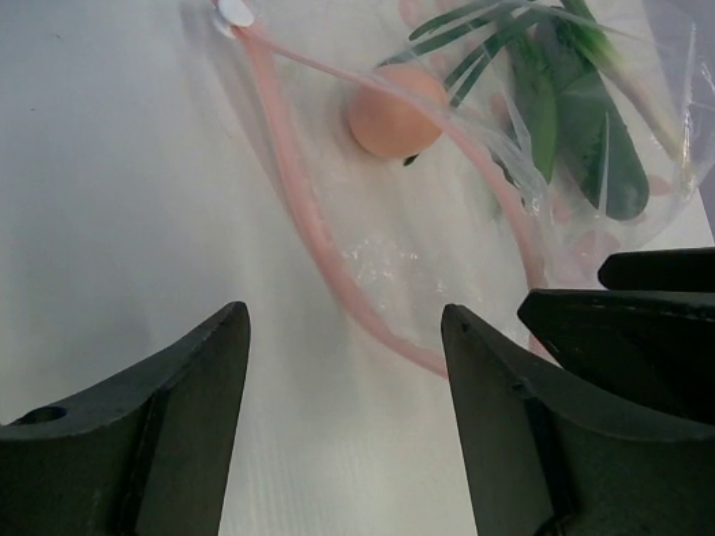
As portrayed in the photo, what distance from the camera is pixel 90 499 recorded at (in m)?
0.061

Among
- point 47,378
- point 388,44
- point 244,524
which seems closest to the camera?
point 47,378

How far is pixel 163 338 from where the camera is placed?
19.8 centimetres

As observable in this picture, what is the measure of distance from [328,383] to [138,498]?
0.538 feet

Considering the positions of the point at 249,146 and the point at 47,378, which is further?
the point at 249,146

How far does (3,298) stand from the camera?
17.0cm

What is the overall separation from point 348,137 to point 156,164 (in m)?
0.103

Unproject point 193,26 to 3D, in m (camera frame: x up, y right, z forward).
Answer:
(0.109, -0.074, 0.235)

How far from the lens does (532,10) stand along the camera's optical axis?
14.14 inches

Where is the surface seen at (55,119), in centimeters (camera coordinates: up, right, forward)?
(5.5, -11.1, 19.2)

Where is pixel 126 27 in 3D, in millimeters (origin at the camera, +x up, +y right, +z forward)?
(100, -96, 216)

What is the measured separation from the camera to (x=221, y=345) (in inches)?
4.62

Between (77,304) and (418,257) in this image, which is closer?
(77,304)

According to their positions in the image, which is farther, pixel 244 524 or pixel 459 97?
pixel 459 97

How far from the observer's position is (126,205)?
0.200 meters

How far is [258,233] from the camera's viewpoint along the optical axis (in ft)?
0.761

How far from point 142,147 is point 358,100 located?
0.110 m

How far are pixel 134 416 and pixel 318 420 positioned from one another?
162 millimetres

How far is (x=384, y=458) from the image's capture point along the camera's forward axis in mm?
244

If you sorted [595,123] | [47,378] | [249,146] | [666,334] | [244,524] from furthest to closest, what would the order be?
[595,123]
[249,146]
[244,524]
[47,378]
[666,334]

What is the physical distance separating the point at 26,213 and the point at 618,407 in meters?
0.186

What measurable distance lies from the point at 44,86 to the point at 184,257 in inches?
3.16

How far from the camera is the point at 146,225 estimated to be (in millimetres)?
203
